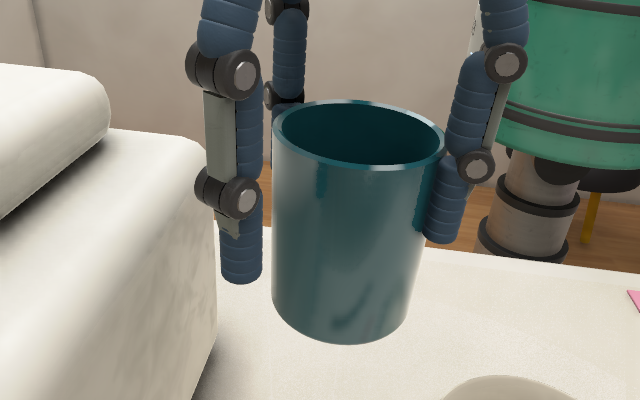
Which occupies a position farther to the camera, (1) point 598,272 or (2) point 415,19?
(2) point 415,19

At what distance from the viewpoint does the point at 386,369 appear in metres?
0.47

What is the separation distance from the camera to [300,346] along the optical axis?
19.02 inches

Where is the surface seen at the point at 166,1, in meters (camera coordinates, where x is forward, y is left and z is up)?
(2.116, 0.636, 0.822)

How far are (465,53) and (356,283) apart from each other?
203.2cm

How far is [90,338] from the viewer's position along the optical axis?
0.23 m

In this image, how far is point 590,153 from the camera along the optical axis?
700 millimetres

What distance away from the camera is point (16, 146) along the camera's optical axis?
255mm

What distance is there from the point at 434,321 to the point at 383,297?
0.31m

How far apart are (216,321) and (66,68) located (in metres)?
2.26

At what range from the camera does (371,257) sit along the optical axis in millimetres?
221

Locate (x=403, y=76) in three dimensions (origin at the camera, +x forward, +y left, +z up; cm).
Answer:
(214.9, -35.1, 52.0)

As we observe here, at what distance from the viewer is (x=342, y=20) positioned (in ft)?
6.78

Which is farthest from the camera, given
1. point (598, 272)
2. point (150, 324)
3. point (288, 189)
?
point (598, 272)

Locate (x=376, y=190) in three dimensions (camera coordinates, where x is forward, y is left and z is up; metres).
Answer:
(0.203, -0.023, 0.004)

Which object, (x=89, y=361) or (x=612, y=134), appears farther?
(x=612, y=134)

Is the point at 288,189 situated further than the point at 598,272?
No

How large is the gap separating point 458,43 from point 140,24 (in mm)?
1333

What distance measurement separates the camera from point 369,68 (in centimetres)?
215.0

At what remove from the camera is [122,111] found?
7.847ft

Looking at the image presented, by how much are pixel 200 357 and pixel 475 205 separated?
1948 mm

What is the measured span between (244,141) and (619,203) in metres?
2.55

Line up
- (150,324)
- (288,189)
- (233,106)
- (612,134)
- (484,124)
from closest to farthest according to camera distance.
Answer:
(233,106), (484,124), (288,189), (150,324), (612,134)
